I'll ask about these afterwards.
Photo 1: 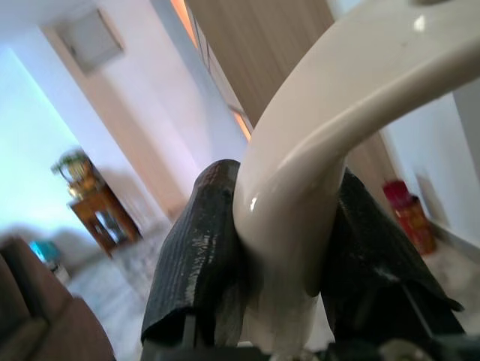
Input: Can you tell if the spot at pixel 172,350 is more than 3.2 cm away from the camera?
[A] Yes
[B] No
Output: [A] Yes
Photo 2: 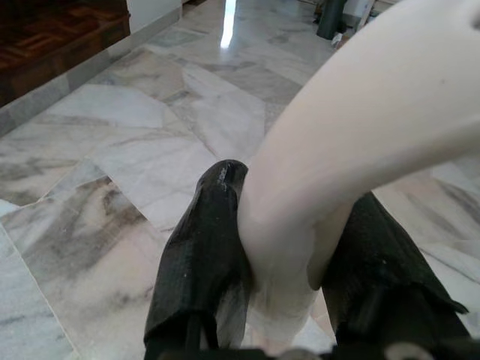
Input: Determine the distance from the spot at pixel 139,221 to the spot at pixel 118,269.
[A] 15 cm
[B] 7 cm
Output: [A] 15 cm
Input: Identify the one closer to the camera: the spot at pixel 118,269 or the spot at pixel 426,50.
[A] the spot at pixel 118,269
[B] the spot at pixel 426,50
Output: [B] the spot at pixel 426,50
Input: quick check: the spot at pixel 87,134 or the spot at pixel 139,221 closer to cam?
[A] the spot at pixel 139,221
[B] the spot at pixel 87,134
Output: [A] the spot at pixel 139,221
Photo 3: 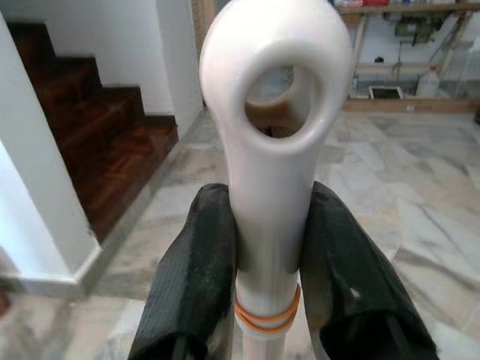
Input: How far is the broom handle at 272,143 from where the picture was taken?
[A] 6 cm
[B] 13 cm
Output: [A] 6 cm
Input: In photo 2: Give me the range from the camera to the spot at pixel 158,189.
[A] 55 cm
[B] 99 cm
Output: [B] 99 cm
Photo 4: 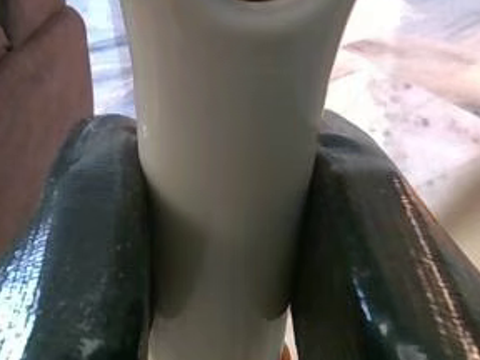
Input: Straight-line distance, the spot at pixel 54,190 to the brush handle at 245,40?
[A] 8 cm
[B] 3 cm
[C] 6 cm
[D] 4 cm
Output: [B] 3 cm
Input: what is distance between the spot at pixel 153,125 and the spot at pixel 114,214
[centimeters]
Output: 1 cm.
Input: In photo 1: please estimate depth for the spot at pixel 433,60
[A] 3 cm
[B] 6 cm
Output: [B] 6 cm
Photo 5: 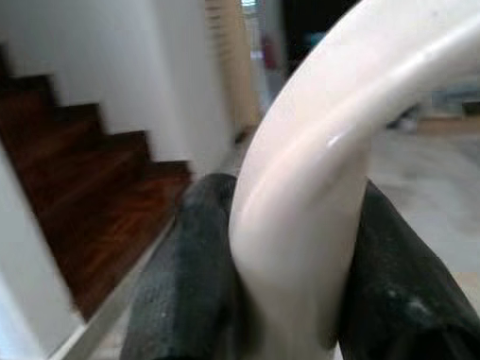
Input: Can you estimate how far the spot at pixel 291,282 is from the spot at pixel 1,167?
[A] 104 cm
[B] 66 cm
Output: [A] 104 cm
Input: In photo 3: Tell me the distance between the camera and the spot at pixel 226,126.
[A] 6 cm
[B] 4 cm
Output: [A] 6 cm
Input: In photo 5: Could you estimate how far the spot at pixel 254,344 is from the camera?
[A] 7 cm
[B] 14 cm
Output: [A] 7 cm
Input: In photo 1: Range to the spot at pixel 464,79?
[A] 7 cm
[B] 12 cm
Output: [A] 7 cm
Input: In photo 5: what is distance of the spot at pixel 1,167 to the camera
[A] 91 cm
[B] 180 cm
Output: [A] 91 cm
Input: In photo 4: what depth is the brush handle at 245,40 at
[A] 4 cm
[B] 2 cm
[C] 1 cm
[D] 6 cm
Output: [D] 6 cm
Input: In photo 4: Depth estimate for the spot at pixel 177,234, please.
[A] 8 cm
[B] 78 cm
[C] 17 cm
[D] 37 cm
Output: [A] 8 cm
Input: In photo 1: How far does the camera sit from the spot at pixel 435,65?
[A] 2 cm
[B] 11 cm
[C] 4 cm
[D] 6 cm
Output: [D] 6 cm
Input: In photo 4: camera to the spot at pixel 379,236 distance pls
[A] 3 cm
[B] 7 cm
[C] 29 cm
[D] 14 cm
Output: [B] 7 cm
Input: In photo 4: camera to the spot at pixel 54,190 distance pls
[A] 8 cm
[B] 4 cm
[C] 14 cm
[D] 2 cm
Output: [A] 8 cm
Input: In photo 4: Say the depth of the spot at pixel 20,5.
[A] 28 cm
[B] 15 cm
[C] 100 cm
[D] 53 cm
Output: [C] 100 cm
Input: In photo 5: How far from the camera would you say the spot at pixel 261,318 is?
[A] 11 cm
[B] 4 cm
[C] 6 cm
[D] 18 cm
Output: [C] 6 cm
